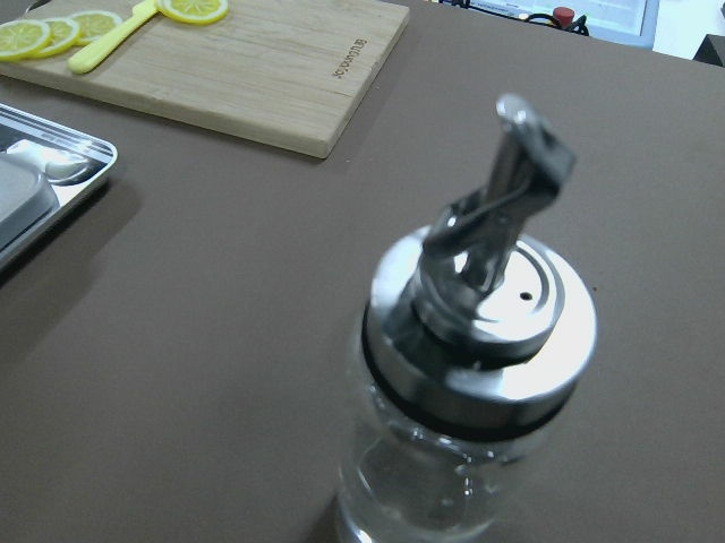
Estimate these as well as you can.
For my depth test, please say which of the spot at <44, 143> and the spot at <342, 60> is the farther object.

spot at <342, 60>

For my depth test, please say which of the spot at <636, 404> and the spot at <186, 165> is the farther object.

spot at <186, 165>

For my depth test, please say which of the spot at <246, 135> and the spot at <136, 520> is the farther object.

spot at <246, 135>

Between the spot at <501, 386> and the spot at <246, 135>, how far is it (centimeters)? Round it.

35

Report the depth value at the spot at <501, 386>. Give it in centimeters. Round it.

11

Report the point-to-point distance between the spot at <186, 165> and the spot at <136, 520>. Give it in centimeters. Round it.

25

